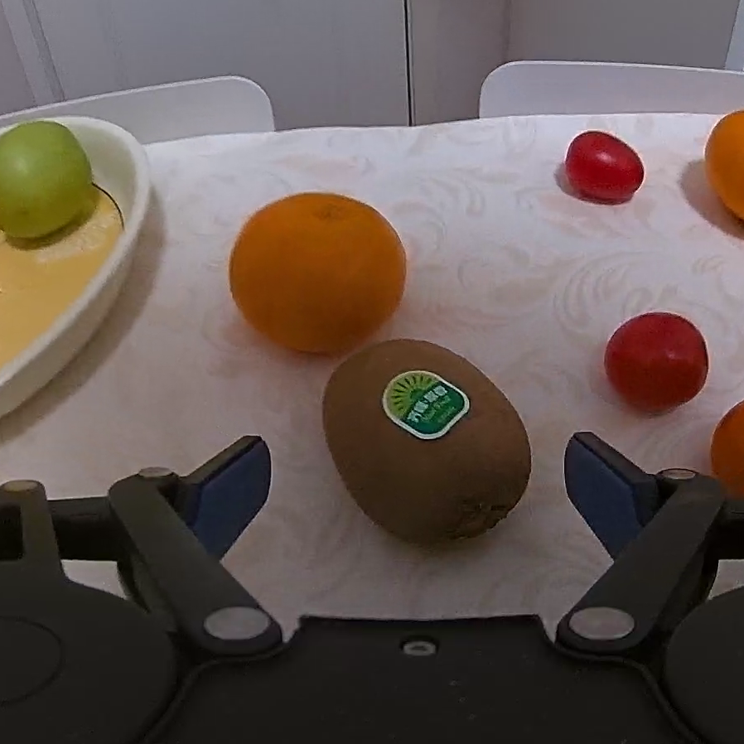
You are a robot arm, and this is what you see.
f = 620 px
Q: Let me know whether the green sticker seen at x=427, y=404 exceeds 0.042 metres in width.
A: no
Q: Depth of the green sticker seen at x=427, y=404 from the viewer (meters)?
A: 0.150 metres
